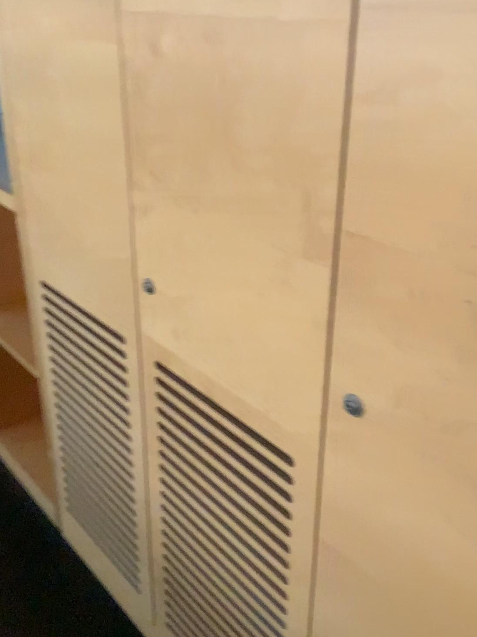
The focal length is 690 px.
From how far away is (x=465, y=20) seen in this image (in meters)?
0.68

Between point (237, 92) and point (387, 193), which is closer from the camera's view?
point (387, 193)

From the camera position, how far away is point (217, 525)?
4.62 ft

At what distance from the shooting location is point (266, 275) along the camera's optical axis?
103cm

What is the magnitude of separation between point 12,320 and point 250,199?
1.60 metres

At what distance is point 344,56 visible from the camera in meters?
0.80

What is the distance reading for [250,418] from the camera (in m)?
1.15

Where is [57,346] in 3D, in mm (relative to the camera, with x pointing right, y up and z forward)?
(-483, -75, 1861)

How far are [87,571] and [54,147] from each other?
4.01 ft

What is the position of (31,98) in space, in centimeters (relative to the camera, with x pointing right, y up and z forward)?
(-47, 50, 157)

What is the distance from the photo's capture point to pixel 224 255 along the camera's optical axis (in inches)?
43.5

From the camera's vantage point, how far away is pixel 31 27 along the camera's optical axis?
1.45m

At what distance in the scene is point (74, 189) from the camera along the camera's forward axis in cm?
151

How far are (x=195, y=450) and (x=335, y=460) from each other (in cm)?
45

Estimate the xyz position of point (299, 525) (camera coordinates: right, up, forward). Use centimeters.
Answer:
(10, -35, 118)

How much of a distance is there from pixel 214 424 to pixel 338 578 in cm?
36

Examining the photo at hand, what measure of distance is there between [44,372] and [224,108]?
1192 mm

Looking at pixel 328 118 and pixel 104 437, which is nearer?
pixel 328 118

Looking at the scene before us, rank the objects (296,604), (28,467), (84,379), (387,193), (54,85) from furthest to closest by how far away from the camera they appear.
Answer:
(28,467) → (84,379) → (54,85) → (296,604) → (387,193)

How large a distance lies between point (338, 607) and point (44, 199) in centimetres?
111

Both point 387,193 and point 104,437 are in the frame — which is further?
point 104,437

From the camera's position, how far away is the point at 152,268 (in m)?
1.30

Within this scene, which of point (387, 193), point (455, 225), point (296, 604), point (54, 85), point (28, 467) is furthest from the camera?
point (28, 467)
